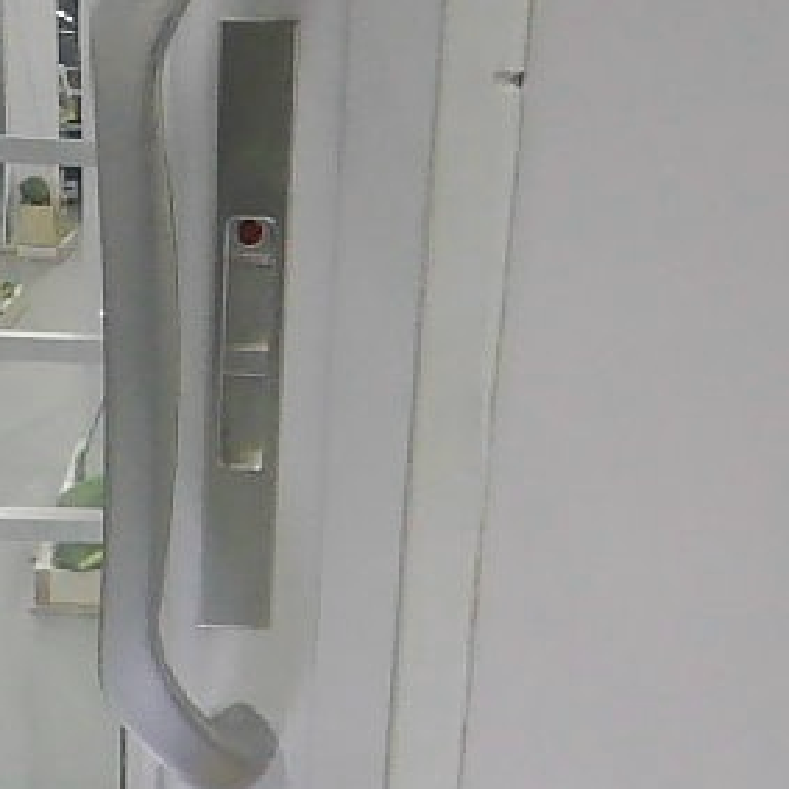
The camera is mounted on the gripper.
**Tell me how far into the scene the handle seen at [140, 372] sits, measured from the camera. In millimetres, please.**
439 mm

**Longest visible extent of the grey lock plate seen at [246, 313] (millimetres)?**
217 mm

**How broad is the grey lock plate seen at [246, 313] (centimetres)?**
2.5 cm

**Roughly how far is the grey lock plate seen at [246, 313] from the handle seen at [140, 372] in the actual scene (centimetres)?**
7.3 cm

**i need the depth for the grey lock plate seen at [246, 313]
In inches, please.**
19.6 in

